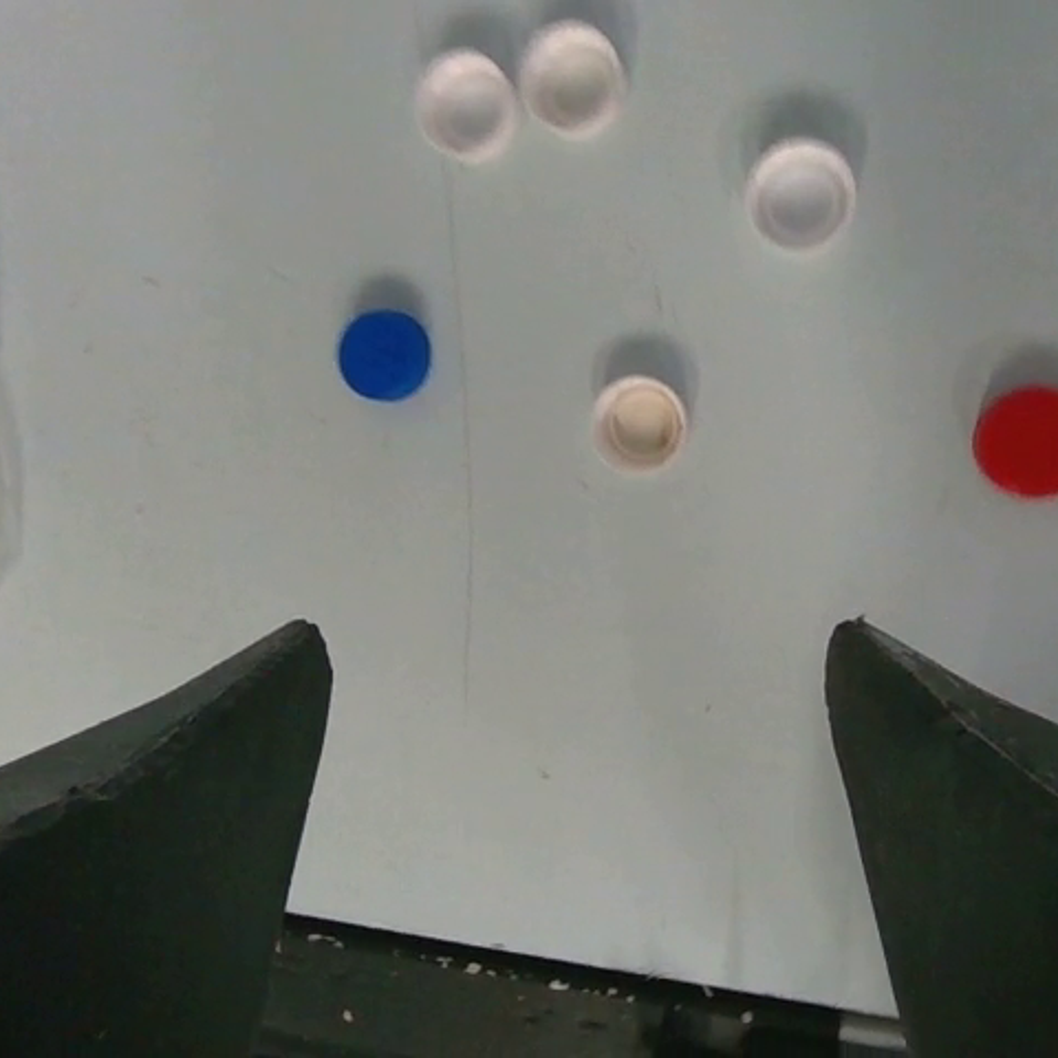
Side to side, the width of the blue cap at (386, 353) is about 32 mm.
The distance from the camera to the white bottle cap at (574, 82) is 287 mm.
